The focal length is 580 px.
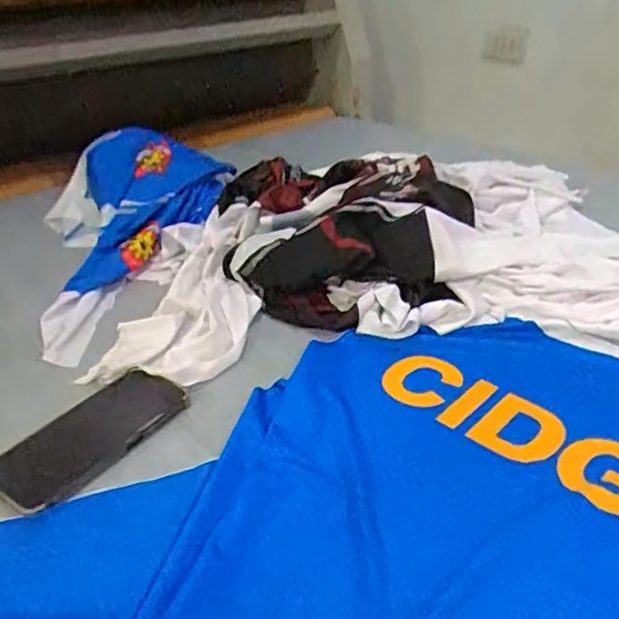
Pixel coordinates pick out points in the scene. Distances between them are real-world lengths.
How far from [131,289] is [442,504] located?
0.493 metres

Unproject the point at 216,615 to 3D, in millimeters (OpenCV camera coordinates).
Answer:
(-61, 201, 384)

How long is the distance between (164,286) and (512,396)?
1.482 ft

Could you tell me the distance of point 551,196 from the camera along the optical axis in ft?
3.008

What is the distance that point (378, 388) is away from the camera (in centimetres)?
56.9

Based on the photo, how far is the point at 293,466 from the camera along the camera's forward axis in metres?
0.475

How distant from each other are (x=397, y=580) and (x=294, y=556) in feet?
0.244

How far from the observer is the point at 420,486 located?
1.504ft

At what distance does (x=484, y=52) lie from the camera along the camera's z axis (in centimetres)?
153.1

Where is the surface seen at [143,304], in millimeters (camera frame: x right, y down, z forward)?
(-208, -7, 733)

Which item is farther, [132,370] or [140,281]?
[140,281]

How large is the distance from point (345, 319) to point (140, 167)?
1.481ft

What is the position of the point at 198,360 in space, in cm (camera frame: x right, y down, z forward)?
(-11.5, 5.2, 60.3)

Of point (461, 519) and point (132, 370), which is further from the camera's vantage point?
point (132, 370)

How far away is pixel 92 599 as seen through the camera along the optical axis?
1.279ft

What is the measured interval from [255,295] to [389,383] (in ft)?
0.670

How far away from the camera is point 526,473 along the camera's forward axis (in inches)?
18.49

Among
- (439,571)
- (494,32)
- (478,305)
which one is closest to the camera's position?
(439,571)

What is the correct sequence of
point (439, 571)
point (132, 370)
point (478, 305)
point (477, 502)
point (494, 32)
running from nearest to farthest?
point (439, 571), point (477, 502), point (132, 370), point (478, 305), point (494, 32)

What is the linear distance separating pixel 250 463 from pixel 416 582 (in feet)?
0.537

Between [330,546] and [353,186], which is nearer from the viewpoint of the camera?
[330,546]

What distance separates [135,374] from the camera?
1.893ft

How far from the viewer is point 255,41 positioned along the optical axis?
1325mm
